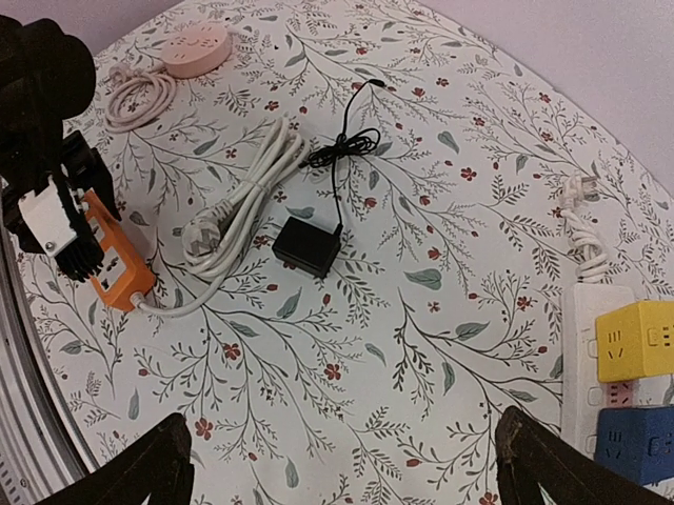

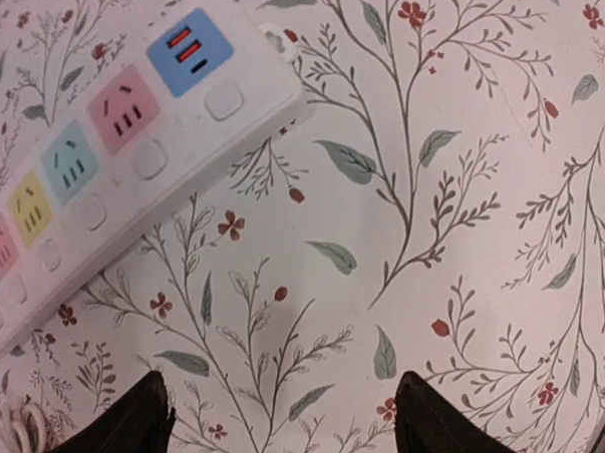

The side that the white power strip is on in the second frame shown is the left.
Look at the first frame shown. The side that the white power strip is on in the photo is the right.
